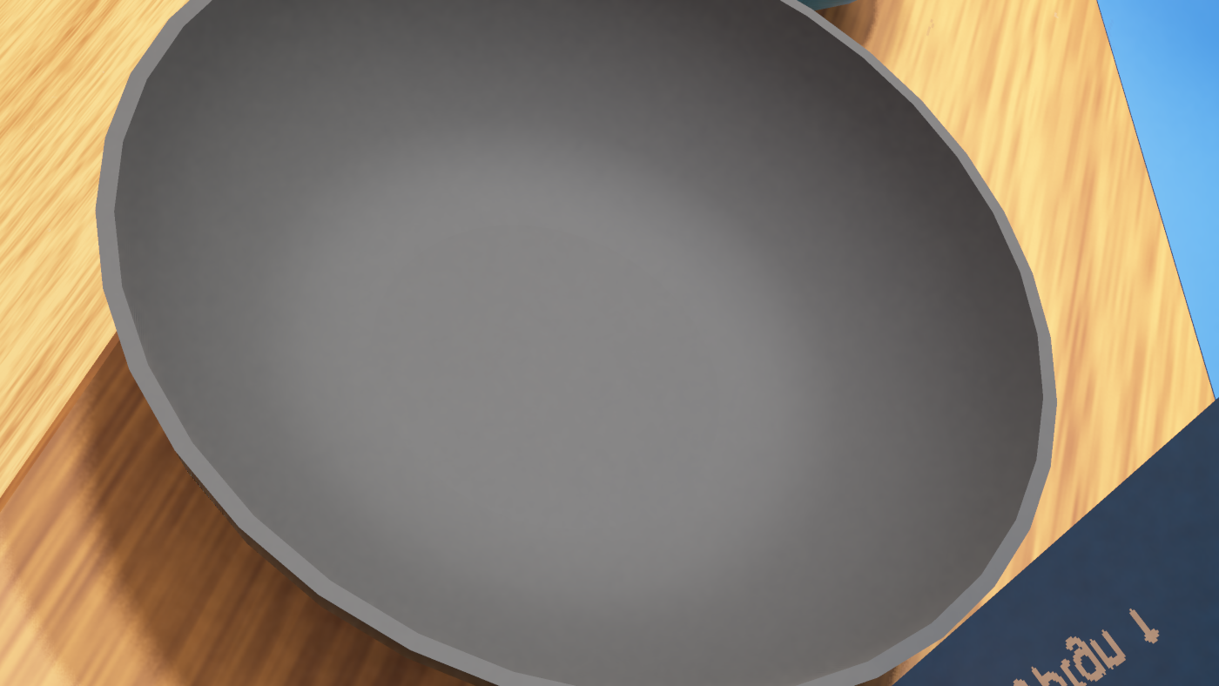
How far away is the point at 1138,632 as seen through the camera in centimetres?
21.0

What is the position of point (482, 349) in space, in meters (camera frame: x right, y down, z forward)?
(-0.026, 0.001, 0.324)

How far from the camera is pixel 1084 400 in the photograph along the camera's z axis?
37.5cm

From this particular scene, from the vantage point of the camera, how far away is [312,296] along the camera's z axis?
31.7 centimetres

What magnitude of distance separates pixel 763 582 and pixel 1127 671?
99mm

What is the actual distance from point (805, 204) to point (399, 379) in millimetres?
102

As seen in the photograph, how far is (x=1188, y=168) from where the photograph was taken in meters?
0.44

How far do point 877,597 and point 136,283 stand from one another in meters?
0.14

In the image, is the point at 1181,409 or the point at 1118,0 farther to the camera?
the point at 1118,0

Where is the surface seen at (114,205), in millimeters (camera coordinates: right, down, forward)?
(-82, -23, 265)

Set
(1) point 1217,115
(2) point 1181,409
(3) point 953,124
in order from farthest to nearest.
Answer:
(1) point 1217,115 > (3) point 953,124 > (2) point 1181,409

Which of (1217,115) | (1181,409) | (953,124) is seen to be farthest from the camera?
(1217,115)

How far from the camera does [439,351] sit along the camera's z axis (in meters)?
0.32

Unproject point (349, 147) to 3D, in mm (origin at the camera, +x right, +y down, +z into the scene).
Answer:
(-54, -41, 333)

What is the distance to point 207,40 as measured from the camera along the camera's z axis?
300 millimetres

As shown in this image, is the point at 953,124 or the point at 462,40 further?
the point at 953,124

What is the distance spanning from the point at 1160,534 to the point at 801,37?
17.8 centimetres

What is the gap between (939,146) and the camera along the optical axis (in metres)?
0.34

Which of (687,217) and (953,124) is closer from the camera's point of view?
(687,217)

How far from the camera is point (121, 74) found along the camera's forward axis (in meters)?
1.18

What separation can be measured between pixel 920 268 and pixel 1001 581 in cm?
6.8

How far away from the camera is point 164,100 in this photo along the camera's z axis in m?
0.29

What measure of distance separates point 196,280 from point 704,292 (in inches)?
4.44
